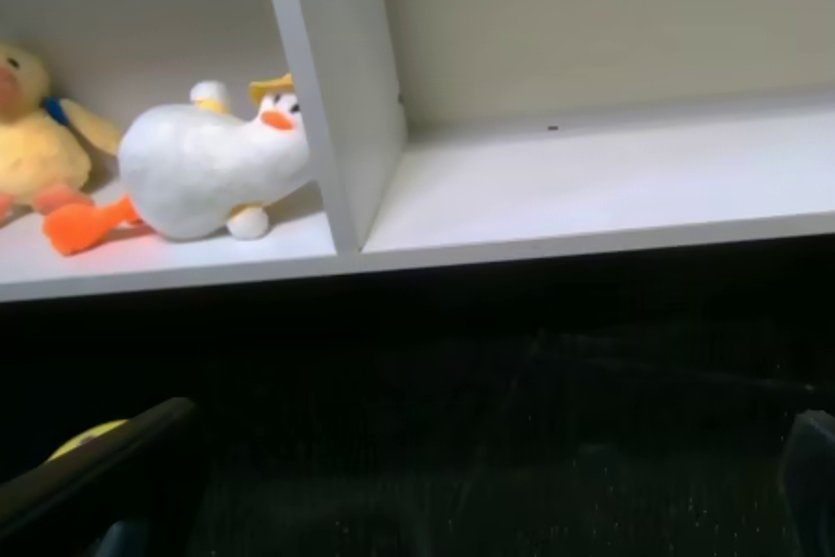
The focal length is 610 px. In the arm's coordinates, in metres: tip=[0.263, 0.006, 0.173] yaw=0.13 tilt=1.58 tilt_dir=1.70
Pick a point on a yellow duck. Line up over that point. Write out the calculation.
Yellow duck: pixel (8, 112)
Going straight down, the gripper lands: below the picture
Gap right in the picture ~ -0.329 m
Gap up in the picture ~ 0.307 m
Picture right, in the arm's axes = (cos(yaw), sin(yaw)) = (cos(0.13), sin(0.13)) = (0.992, 0.130)
Picture up, in the arm's axes = (-sin(yaw), cos(yaw)) = (-0.130, 0.992)
Move = gap right * picture right + gap up * picture up = -0.329 * (0.992, 0.130) + 0.307 * (-0.130, 0.992) = (-0.366, 0.262) m
New position = tip + move = (0.263, 0.006) + (-0.366, 0.262) = (-0.103, 0.268) m
Distance to move = sqrt((-0.366)**2 + 0.262**2) = 0.450 m
Lined up to begin with (within 0.02 m)? 0.450 >= 0.02, so no
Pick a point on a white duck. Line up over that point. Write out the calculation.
White duck: pixel (205, 168)
Going straight down, the gripper lands: below the picture
Gap right in the picture ~ -0.162 m
Gap up in the picture ~ 0.220 m
Picture right, in the arm's axes = (cos(yaw), sin(yaw)) = (cos(0.13), sin(0.13)) = (0.992, 0.130)
Picture up, in the arm's axes = (-sin(yaw), cos(yaw)) = (-0.130, 0.992)
Move = gap right * picture right + gap up * picture up = -0.162 * (0.992, 0.130) + 0.220 * (-0.130, 0.992) = (-0.189, 0.197) m
New position = tip + move = (0.263, 0.006) + (-0.189, 0.197) = (0.074, 0.203) m
Distance to move = sqrt((-0.189)**2 + 0.197**2) = 0.273 m
Lined up to begin with (within 0.02 m)? 0.273 >= 0.02, so no
